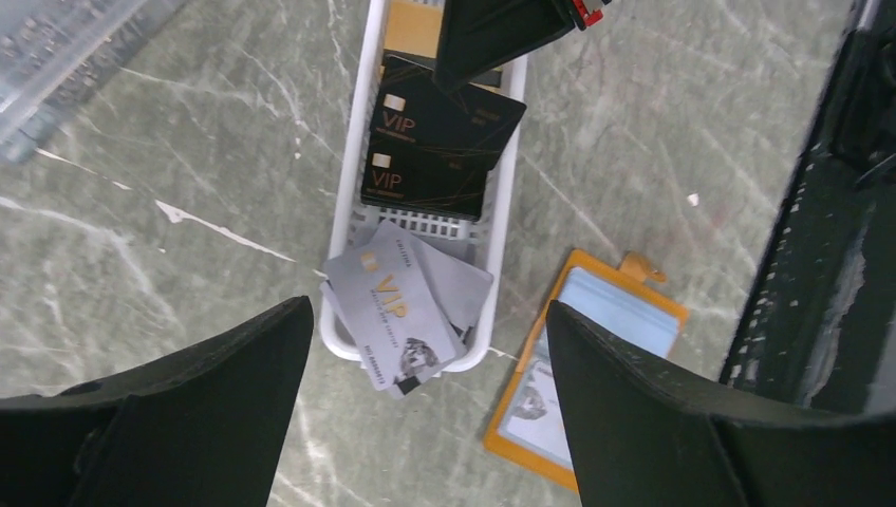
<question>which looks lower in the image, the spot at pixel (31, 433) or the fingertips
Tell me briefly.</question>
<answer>The spot at pixel (31, 433) is lower in the image.</answer>
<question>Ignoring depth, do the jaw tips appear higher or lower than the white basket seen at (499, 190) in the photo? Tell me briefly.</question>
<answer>In the photo, the jaw tips appear lower than the white basket seen at (499, 190).</answer>
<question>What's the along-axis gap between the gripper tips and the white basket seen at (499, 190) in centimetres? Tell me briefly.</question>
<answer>14 cm in the pointing direction.</answer>
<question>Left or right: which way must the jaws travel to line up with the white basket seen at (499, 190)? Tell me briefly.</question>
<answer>Should be right.</answer>
